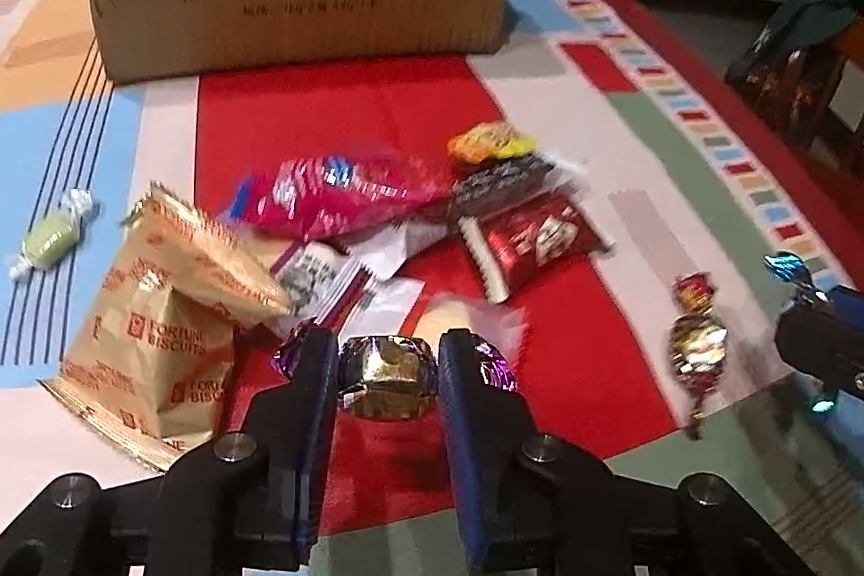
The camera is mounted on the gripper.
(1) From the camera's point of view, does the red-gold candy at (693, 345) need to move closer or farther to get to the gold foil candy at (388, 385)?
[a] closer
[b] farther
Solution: a
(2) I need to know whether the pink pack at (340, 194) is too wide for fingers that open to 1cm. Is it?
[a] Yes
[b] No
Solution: a
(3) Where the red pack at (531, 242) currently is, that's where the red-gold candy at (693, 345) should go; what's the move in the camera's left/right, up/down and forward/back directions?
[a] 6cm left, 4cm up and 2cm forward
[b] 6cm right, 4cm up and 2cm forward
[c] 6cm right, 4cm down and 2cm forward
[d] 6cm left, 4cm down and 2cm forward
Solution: a
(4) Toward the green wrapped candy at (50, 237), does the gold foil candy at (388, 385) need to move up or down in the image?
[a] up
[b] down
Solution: a
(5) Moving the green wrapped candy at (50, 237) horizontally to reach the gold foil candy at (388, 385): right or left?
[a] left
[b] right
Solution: b
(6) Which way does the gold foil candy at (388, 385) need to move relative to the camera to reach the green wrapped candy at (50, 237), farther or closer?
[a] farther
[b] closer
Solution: a
